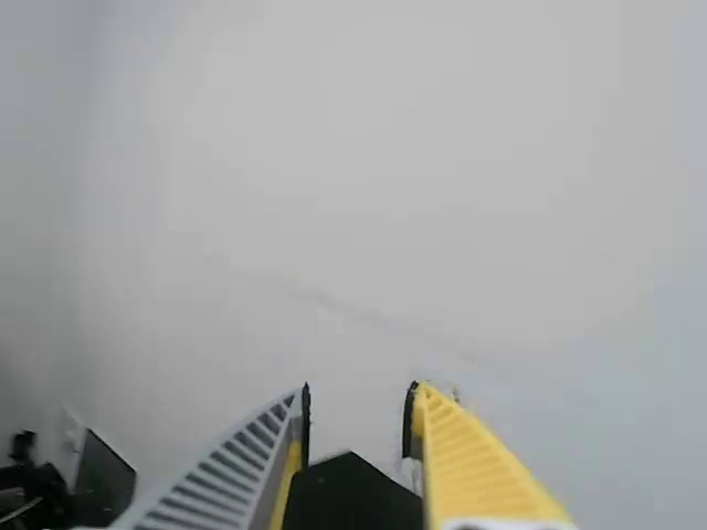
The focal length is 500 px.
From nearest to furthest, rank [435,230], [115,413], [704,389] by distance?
[704,389] < [435,230] < [115,413]

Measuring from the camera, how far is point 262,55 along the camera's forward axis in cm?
106.5

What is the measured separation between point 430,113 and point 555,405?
0.467 metres

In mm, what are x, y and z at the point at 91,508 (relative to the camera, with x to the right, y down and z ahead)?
(-640, 635, 1290)

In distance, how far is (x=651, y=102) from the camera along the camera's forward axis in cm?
61.1

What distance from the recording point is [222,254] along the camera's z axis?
42.98 inches

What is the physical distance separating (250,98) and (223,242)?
1.026ft

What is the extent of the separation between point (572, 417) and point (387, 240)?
37.2 centimetres

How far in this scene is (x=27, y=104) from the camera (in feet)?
5.043

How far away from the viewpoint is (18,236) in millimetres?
1547

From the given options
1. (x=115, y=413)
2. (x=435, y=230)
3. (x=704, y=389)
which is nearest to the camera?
(x=704, y=389)

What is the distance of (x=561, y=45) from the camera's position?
2.249 feet

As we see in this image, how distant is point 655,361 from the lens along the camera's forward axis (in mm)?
591

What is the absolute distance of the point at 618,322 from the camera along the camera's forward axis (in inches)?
24.33

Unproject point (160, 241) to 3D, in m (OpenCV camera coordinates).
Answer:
(-0.443, -0.048, 1.236)

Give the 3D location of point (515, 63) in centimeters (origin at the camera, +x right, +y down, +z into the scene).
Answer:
(24.9, -28.2, 72.2)

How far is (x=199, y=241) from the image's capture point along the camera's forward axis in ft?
3.749

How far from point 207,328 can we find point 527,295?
69.1 cm

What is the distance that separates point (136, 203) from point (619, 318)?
1.139 metres

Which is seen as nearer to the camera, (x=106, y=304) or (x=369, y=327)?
(x=369, y=327)

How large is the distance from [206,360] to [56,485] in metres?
0.704

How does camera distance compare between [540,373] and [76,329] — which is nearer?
[540,373]
